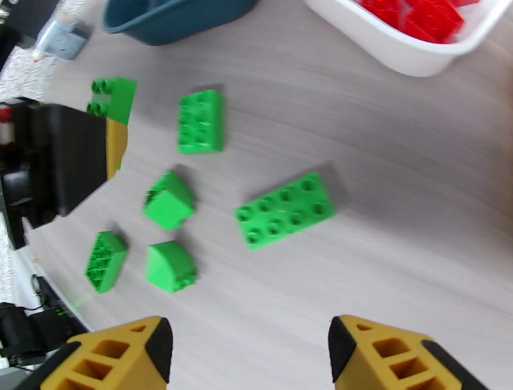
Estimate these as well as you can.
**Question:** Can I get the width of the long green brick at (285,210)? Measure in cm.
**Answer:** Looks like 3.1 cm.

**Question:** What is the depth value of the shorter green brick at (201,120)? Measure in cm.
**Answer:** It's roughly 19.6 cm from the lens.

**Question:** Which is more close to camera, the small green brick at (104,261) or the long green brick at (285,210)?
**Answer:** That's the long green brick.

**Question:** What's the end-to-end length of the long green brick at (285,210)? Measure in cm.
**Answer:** Around 6.3 cm long.

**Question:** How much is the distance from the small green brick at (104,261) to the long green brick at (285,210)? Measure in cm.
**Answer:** Close to 19.4 cm.

